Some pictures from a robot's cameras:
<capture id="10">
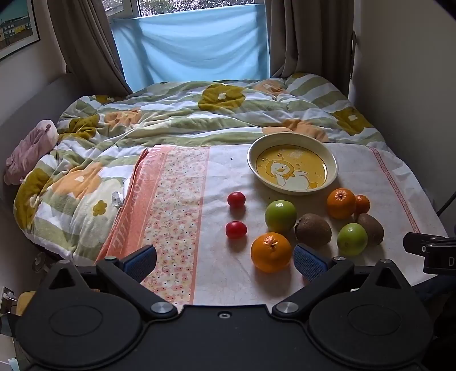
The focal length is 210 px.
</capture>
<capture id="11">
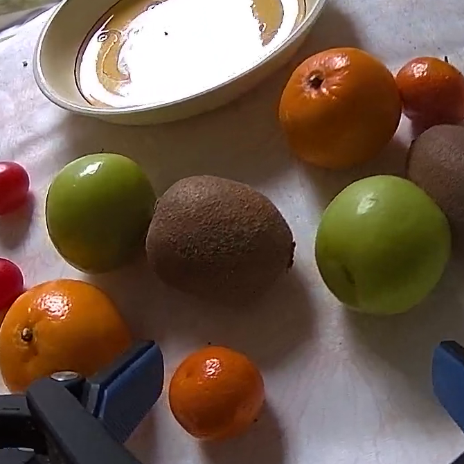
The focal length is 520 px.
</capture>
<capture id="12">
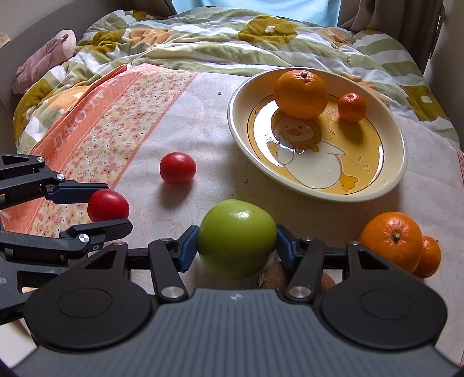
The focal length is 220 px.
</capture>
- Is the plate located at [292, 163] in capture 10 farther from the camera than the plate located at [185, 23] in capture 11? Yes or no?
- yes
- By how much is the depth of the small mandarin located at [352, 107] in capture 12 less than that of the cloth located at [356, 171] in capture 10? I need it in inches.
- 8.9 inches
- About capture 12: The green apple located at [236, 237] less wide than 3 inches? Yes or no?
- yes
